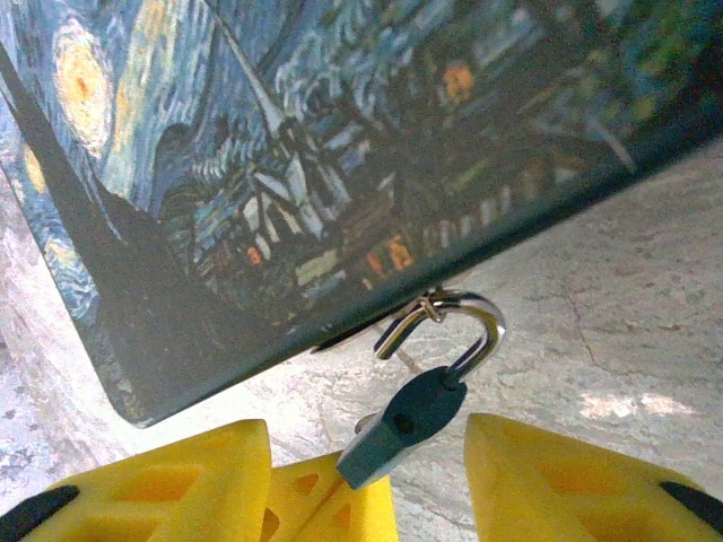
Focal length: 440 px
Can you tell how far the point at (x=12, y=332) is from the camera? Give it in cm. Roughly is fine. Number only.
49

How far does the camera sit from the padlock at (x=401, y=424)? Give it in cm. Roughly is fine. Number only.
10

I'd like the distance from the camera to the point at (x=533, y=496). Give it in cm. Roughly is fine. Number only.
6

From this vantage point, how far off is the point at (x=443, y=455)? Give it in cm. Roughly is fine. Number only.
15

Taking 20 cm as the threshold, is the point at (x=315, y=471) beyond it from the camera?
no

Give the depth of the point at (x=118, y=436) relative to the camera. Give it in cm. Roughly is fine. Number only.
35

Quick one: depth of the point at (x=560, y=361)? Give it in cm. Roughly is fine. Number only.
12

